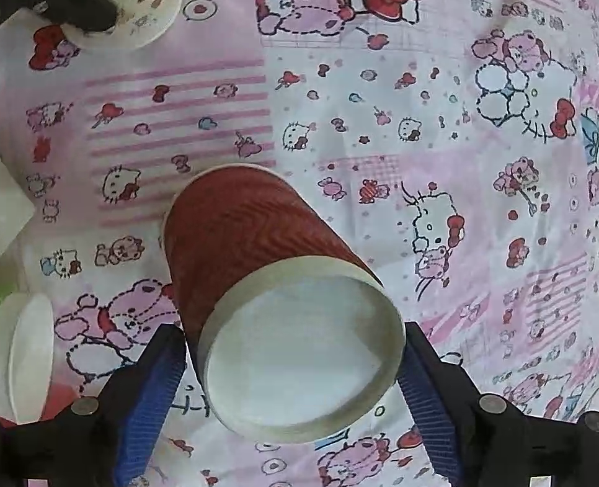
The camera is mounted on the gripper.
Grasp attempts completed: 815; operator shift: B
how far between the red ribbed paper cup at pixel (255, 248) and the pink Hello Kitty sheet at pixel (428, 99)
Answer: 7.7 inches.
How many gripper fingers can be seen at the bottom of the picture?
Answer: Two gripper fingers can be seen.
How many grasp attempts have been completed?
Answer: 815 grasp attempts
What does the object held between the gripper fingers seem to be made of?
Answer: It seems to be made of paper or card.
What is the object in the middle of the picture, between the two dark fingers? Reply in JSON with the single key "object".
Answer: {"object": "cup"}
